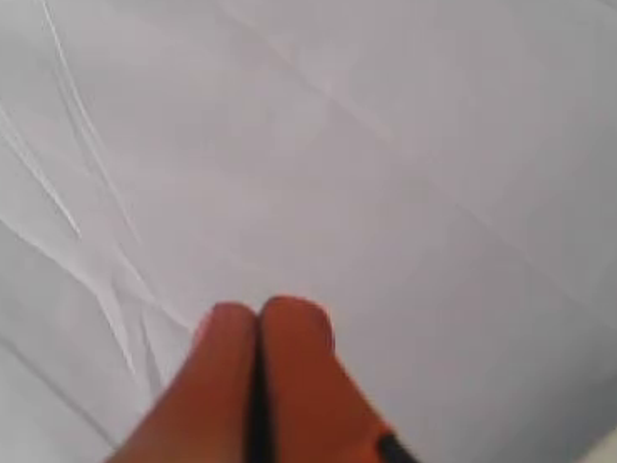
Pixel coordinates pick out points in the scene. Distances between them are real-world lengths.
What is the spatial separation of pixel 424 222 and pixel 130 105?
0.826ft

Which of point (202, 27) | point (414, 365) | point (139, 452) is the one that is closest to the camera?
point (139, 452)

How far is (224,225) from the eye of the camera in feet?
2.179

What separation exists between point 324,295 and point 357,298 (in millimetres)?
28

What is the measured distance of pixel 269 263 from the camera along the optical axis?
675 millimetres

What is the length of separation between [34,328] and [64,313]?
0.028 meters

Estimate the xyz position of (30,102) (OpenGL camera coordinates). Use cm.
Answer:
(-21.8, 10.1, -63.1)

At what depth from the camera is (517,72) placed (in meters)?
0.637

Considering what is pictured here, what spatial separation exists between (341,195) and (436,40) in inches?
5.60

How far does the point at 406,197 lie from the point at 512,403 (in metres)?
0.208

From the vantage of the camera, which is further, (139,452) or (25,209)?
(25,209)

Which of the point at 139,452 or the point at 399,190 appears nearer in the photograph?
the point at 139,452

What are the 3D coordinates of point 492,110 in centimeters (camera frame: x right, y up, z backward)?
(14.4, 9.5, -64.5)

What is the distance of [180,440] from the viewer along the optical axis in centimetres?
8.1

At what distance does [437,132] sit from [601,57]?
136mm

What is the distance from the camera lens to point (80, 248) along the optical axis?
2.186 ft

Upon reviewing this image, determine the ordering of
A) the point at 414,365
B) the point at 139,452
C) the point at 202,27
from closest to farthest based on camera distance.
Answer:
1. the point at 139,452
2. the point at 202,27
3. the point at 414,365

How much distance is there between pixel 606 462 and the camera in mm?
666

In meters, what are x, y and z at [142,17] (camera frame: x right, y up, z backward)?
(-0.127, 0.164, -0.611)

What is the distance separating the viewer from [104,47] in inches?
24.33

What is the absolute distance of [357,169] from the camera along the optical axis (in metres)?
0.654

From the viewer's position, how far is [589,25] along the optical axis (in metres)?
0.630

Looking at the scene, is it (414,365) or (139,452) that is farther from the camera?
(414,365)
